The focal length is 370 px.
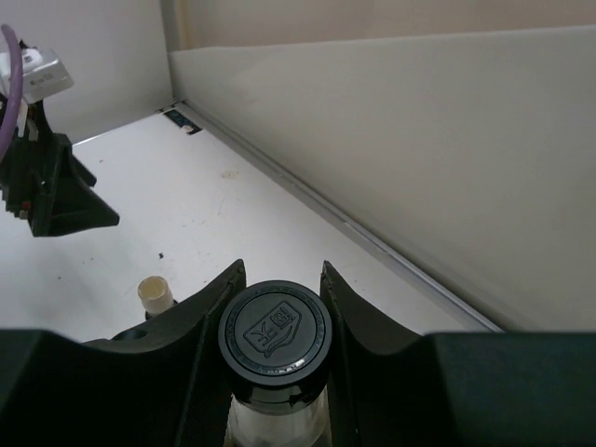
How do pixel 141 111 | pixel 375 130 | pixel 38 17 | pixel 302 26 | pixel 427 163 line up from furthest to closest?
1. pixel 141 111
2. pixel 38 17
3. pixel 302 26
4. pixel 375 130
5. pixel 427 163

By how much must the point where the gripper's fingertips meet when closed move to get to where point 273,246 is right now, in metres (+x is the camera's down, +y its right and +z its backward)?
(0.011, -0.034, -0.437)

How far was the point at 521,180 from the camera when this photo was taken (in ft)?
1.336

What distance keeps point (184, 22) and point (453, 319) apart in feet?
2.519

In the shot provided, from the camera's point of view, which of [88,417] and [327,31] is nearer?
[88,417]

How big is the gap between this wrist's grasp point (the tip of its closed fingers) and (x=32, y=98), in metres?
0.294

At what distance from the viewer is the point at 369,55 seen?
0.457 meters

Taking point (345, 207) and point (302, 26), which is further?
point (345, 207)

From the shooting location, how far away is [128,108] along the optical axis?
830mm

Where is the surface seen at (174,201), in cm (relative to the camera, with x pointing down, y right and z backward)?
(-4.8, -21.6, -63.7)

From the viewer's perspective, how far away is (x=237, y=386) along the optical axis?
9.3 cm

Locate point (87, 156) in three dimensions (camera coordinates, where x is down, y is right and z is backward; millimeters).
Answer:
(-139, -409, -700)

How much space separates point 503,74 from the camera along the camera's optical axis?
0.363 meters

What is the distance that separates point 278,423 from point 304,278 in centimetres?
44.5

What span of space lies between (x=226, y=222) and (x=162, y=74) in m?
0.455

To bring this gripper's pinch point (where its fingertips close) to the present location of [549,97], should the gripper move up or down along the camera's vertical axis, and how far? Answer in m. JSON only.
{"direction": "up", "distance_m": 0.143}

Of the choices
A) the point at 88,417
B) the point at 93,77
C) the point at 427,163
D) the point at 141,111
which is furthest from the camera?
the point at 141,111

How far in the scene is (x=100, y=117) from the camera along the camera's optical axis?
79.6 cm

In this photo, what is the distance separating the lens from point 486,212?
460 millimetres

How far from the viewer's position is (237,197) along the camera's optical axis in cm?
65.4

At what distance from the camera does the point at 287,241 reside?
1.956 ft

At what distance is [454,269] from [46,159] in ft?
1.740

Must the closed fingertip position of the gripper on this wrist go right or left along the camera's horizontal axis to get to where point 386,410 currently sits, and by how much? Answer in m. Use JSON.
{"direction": "right", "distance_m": 0.019}

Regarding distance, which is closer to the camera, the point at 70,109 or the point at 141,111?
the point at 70,109

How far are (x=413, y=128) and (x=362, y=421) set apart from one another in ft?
1.508

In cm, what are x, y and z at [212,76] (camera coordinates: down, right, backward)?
(-31.0, -17.4, -73.9)

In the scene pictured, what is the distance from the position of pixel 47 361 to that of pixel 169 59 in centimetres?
92.6
